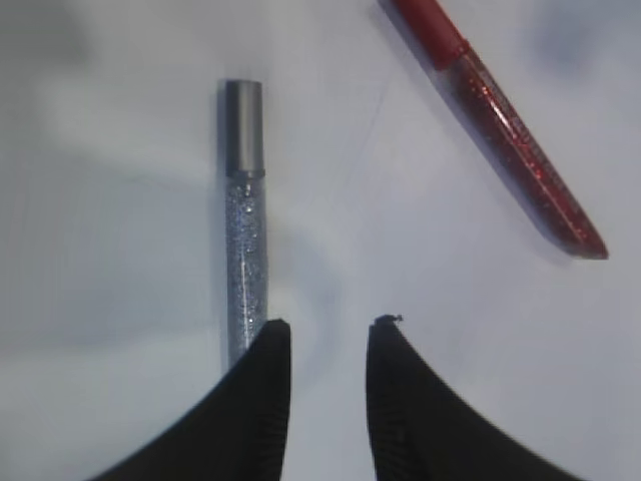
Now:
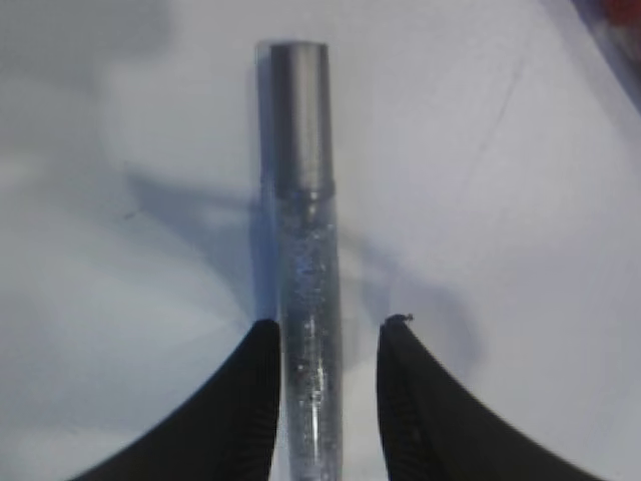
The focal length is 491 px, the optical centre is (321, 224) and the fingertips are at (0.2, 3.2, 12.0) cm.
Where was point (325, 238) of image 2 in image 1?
[257, 204]
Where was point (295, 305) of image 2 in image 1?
[236, 250]
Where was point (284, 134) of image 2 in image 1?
[232, 135]
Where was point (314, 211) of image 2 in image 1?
[250, 187]
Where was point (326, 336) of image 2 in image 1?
[257, 272]
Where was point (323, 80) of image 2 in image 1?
[258, 104]
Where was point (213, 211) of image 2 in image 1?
[184, 183]
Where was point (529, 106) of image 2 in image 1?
[390, 120]
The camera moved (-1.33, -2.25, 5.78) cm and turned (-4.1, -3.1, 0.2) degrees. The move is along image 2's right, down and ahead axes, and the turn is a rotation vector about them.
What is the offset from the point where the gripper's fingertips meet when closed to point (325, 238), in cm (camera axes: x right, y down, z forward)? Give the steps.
Match in image 1: (257, 204)
Lens distortion: small
With the camera's turn undone = (257, 204) rotated by (4.1, 3.1, -0.2) degrees = (283, 169)
Shift in y = 169 - 238 = -69 px
Pixels from centre = 169 - 224 = -55 px
Depth = (focal length × move down - pixels from centre × move ahead) / shift = (491 × (-2.25) - (-55) × 5.78) / (-69) = (-1104.75 - (-317.9)) / (-69) = -786.85 / (-69) = 11.4 cm
Right of the camera = (x - centre x) × depth / focal length = (325 - 321) × 11.4 / 491 = 0.1 cm
Down from the camera = (y - centre y) × depth / focal length = (238 - 224) × 11.4 / 491 = 0.3 cm
Offset = (right, down, depth) - fingertips = (0.1, 0.3, 11.4) - (0.2, 3.2, 12.0) = (-0.1, -2.9, -0.6) cm
If I closed now, would that point be between the fingertips? no
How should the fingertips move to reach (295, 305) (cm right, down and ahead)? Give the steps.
Match in image 1: (236, 250)
Lens distortion: small
With the camera's turn undone = (236, 250) rotated by (4.1, 3.1, -0.2) degrees = (263, 215)
Shift in y = 215 - 305 = -90 px
Pixels from centre = 215 - 224 = -9 px
Depth = (focal length × move down - pixels from centre × move ahead) / shift = (491 × (-2.25) - (-9) × 5.78) / (-90) = (-1104.75 - (-52.02)) / (-90) = -1052.73 / (-90) = 11.7 cm
Right of the camera = (x - centre x) × depth / focal length = (295 - 321) × 11.7 / 491 = -0.6 cm
Down from the camera = (y - centre y) × depth / focal length = (305 - 224) × 11.7 / 491 = 1.9 cm
Offset = (right, down, depth) - fingertips = (-0.6, 1.9, 11.7) - (0.2, 3.2, 12.0) = (-0.8, -1.3, -0.3) cm
If I closed now, would that point be between the fingertips? maybe
